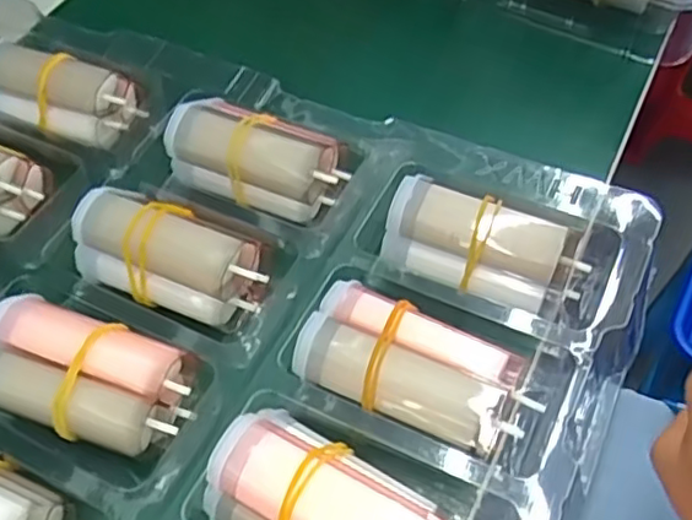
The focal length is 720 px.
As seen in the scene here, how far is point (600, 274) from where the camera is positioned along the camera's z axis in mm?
258

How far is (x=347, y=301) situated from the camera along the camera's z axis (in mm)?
226

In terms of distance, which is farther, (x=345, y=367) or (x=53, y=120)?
(x=53, y=120)

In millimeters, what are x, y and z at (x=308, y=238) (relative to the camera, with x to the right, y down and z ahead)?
(-15, -8, 282)

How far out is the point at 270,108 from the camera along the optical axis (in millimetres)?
290

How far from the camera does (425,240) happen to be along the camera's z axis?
24.7 cm

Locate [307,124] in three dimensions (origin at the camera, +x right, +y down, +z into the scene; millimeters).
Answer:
(-15, -53, 281)

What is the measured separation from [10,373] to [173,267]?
0.059m

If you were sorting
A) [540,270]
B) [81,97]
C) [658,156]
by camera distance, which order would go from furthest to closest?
1. [658,156]
2. [81,97]
3. [540,270]

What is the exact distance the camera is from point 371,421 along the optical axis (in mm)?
214

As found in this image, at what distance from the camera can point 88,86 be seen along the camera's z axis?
11.49 inches

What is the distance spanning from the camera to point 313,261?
274 millimetres

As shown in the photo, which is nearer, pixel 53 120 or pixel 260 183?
pixel 260 183

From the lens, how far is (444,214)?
0.802 ft

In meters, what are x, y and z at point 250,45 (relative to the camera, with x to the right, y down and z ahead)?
(-0.063, -0.142, 0.474)

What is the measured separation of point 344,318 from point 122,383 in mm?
70

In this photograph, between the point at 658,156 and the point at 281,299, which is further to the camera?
the point at 658,156

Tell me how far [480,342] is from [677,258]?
1.001 metres

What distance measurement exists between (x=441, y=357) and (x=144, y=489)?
0.338 feet

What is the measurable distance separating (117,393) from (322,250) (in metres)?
0.099

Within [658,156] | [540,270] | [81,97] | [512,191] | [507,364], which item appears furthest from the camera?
[658,156]

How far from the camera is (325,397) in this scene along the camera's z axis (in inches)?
8.53
